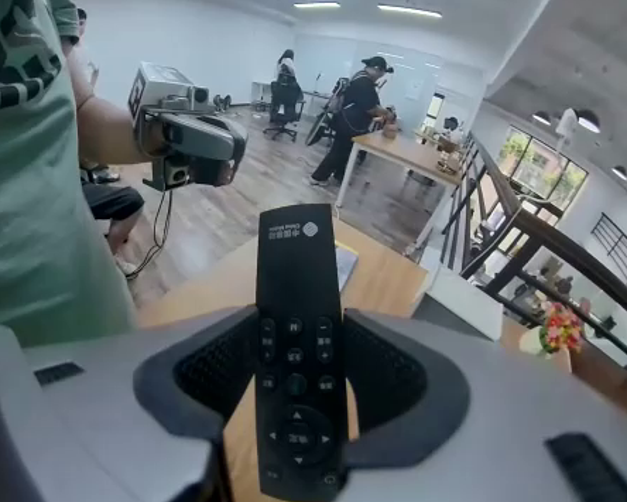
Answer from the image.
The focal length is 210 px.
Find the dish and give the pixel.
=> I can't spot any dish.
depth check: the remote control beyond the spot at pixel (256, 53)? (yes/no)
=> no
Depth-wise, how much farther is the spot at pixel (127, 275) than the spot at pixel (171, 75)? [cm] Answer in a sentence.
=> The depth gap between the spot at pixel (171, 75) and the farther spot at pixel (127, 275) is 96.3 cm.
